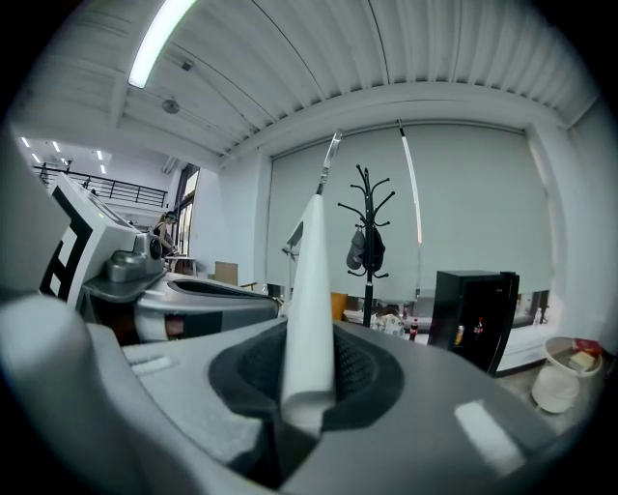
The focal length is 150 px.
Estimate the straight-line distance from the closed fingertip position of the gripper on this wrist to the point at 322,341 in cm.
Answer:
4.1

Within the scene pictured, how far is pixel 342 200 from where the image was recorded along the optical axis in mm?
1493

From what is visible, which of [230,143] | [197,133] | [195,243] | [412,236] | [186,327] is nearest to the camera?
[186,327]

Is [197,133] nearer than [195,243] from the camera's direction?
Yes

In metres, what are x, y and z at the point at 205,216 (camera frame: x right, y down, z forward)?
(-2.093, -0.615, 2.531)

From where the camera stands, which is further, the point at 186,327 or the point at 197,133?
the point at 197,133

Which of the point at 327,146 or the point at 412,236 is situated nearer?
the point at 412,236

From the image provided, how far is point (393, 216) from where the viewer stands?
124.6cm

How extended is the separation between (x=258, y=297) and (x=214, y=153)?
3.158 meters

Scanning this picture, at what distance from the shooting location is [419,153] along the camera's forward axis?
1.122 metres

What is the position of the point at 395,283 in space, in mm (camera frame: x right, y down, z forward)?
(780, 337, 1201)

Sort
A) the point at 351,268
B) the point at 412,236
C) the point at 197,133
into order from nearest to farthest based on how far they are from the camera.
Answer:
the point at 351,268 → the point at 412,236 → the point at 197,133

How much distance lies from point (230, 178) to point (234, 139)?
0.644 meters

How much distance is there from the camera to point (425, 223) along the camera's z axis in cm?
111.0

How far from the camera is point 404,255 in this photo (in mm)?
1185

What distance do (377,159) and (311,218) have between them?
5.390 feet

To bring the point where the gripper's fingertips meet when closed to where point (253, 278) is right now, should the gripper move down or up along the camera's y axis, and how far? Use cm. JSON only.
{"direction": "down", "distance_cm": 35.1}

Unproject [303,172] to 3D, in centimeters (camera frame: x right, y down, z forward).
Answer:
(-7.8, -94.0, 173.3)

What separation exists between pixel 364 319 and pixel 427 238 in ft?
2.980

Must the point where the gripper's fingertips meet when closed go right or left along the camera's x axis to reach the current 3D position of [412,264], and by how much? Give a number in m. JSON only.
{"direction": "right", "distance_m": 0.926}

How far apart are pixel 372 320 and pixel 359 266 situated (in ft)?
2.162

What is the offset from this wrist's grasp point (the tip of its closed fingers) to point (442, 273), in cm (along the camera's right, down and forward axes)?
(91.0, 12.6, 67.6)

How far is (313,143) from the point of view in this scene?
5.491 ft

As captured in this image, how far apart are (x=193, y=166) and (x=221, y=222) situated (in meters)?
4.397

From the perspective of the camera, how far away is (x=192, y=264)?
258.8 centimetres

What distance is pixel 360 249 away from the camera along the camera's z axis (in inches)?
37.54

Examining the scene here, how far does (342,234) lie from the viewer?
1.476m
